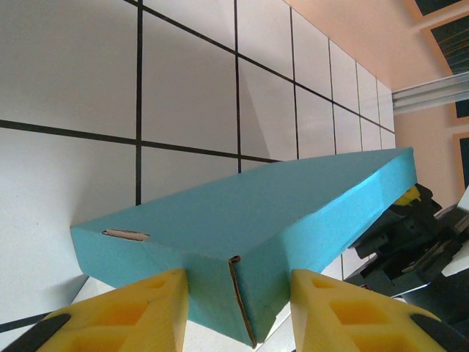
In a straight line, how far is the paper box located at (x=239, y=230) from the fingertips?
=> 0.7 in.
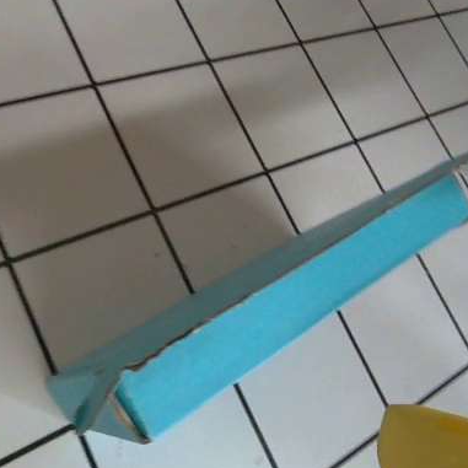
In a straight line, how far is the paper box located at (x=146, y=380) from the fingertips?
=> 2.6 in.
